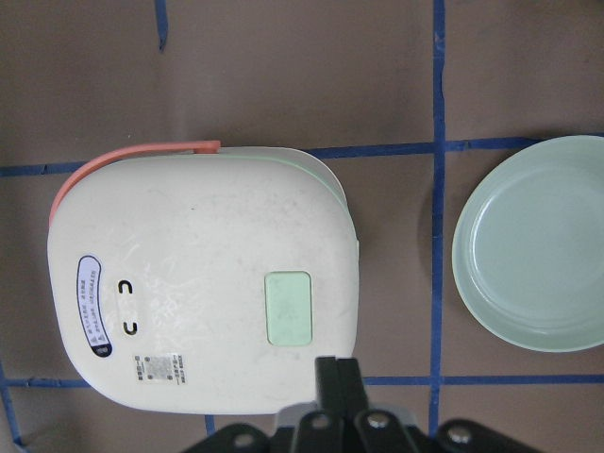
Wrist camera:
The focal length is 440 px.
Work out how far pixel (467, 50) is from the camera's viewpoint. about 38.1 cm
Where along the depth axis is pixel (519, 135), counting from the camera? about 39.5 cm
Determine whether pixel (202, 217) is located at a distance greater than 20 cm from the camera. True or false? true
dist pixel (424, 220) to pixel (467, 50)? about 15.5 cm
